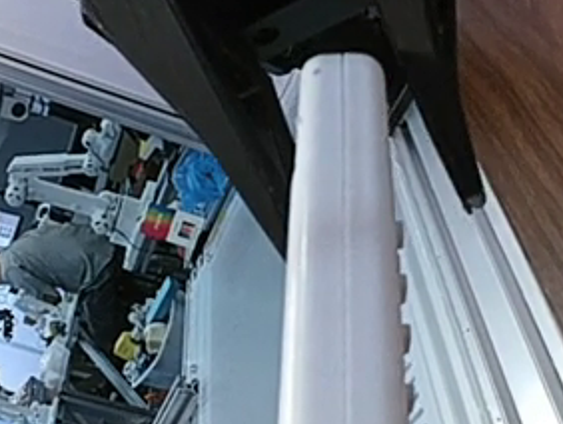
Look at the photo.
please estimate depth for the spot at pixel 244,13
A rough figure will do. Tell me briefly. Its depth is about 17 centimetres.
Say how much deeper the spot at pixel 552,107 sits than the spot at pixel 252,95. A rough figure will do. Tell me briefly. 15 centimetres farther.
Please compare the spot at pixel 426,137 and the spot at pixel 120,171 and say which is nearer to the camera. Tell me briefly. It looks like the spot at pixel 426,137 is nearer.
Camera distance of the spot at pixel 374,373? A rough figure will do. Tell me briefly. I'd estimate 8 centimetres.
